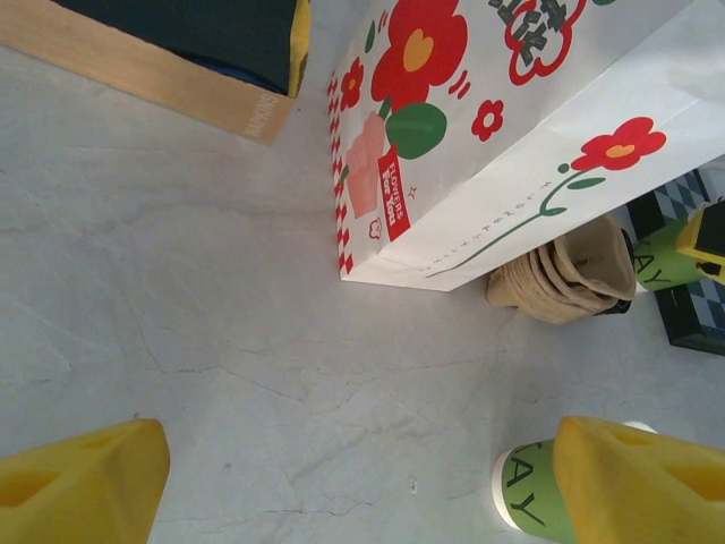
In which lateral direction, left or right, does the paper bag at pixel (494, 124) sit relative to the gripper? right
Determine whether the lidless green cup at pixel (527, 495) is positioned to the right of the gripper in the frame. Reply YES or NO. YES
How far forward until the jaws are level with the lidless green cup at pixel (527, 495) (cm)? 14.8 cm
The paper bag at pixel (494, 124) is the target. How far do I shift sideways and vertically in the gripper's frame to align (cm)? 6.9 cm right, 4.2 cm up
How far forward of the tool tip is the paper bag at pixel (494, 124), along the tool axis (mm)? 166 mm
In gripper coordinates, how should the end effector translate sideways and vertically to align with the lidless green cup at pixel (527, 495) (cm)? 12.3 cm right, 21.2 cm down
